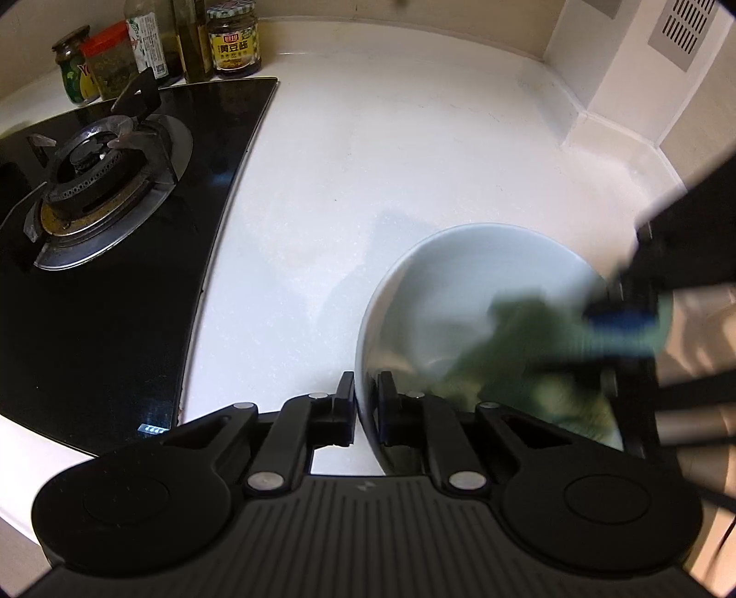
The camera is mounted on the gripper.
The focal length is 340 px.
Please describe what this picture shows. A black gripper is holding the rim of a pale bowl in a kitchen, with a stove and several condiment containers nearby and a blurred dark object on the right.
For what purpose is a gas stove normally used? It is normally used for cooking food over a flame.
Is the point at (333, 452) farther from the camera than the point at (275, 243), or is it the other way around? the point at (275, 243)
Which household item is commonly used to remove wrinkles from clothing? An iron
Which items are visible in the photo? Bowl, gas stove, jars, bottles, counter, black gripper
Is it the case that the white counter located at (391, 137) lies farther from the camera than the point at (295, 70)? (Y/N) N
